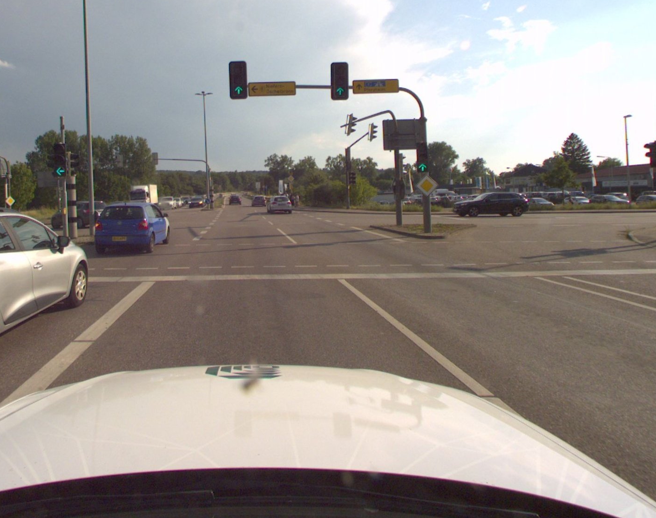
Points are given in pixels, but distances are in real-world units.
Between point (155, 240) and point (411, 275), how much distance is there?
733 cm

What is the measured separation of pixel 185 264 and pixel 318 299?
14.4ft

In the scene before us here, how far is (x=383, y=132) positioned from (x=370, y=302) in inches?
635

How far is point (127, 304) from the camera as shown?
20.3 feet

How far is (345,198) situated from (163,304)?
4052 cm

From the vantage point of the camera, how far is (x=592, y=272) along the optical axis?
982cm

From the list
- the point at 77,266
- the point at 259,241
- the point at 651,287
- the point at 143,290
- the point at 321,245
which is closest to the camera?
the point at 77,266

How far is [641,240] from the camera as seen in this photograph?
635 inches

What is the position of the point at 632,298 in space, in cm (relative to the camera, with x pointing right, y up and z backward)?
(416, -47, -754)

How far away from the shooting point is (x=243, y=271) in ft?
30.1

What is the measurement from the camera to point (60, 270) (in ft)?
17.5

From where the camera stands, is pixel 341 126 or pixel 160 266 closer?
pixel 160 266

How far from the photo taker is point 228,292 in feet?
23.4

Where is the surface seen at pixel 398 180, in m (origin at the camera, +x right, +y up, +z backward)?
(3.08, 3.58, -21.57)

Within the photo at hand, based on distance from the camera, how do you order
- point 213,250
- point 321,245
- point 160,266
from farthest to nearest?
point 321,245
point 213,250
point 160,266

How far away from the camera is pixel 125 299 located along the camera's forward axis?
6504 millimetres

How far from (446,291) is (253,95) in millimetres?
11137

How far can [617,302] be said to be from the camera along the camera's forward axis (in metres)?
7.22

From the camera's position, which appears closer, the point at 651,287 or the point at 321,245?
the point at 651,287

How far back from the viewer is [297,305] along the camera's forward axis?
255 inches

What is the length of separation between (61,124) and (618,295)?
15.0m

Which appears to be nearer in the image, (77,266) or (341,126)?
(77,266)

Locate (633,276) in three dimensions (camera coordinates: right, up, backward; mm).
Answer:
(5313, -213, -9510)
